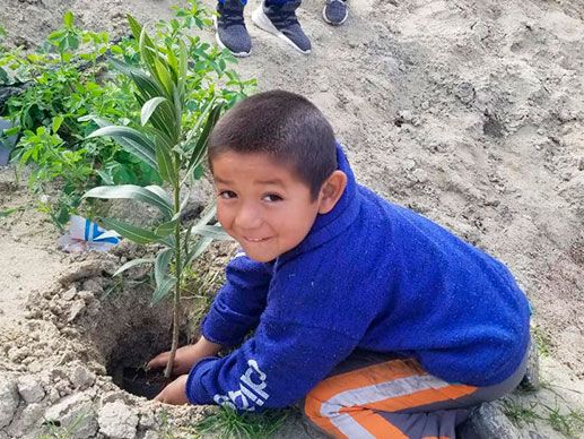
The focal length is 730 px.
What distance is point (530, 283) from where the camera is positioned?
3329mm

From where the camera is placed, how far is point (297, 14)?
466cm

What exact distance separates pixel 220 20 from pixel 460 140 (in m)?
1.49

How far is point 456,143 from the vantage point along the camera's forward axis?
3902 mm

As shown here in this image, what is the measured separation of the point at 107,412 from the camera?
223 centimetres

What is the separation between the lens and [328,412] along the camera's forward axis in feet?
7.26

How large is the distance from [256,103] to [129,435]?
1084 millimetres

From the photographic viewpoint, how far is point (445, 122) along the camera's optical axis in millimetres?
4060

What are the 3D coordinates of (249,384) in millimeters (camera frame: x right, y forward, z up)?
(-127, 2157, -485)

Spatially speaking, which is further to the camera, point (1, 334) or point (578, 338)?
point (578, 338)

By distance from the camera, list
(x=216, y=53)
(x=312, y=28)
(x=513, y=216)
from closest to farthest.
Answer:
1. (x=216, y=53)
2. (x=513, y=216)
3. (x=312, y=28)

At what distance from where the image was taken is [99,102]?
9.40ft

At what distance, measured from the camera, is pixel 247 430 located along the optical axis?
2.30 meters

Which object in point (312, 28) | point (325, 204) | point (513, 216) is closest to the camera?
point (325, 204)

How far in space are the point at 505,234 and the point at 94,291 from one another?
6.39 ft

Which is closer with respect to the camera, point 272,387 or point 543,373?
point 272,387

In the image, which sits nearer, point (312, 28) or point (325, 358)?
point (325, 358)

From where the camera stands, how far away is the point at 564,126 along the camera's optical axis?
425 cm

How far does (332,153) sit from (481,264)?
684 mm

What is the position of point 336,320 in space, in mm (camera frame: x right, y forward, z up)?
(118, 1960, -271)

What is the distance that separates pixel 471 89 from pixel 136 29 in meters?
2.70

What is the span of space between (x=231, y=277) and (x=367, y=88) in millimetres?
2020

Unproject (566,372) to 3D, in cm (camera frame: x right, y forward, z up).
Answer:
(105, 282, -59)
